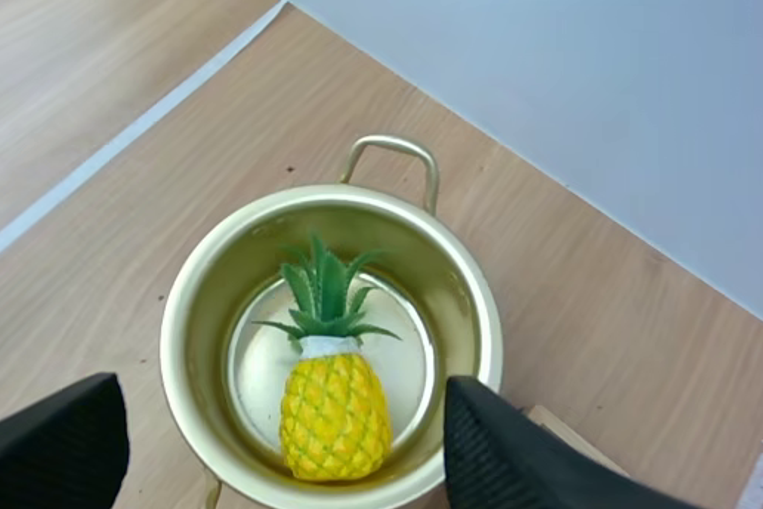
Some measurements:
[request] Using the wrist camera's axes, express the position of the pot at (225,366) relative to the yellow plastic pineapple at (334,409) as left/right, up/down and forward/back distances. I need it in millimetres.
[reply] left: 64, then up: 10, then forward: 52
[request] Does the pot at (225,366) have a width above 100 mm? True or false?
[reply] true
